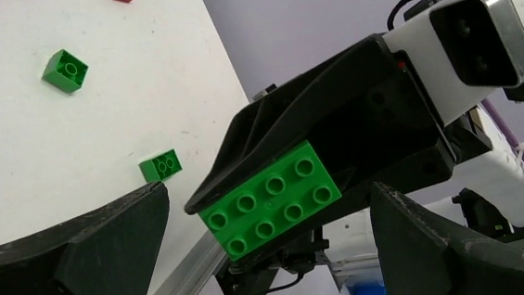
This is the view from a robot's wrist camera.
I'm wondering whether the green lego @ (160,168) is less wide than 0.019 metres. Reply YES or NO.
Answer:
NO.
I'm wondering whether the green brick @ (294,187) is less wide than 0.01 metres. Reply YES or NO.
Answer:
NO.
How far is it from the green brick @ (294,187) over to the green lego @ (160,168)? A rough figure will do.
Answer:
Approx. 0.34 metres.
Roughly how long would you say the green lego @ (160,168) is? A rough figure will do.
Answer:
Approx. 0.05 metres.
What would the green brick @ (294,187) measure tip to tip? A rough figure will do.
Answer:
Approx. 0.06 metres.
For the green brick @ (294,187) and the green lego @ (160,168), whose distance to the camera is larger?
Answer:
The green lego.
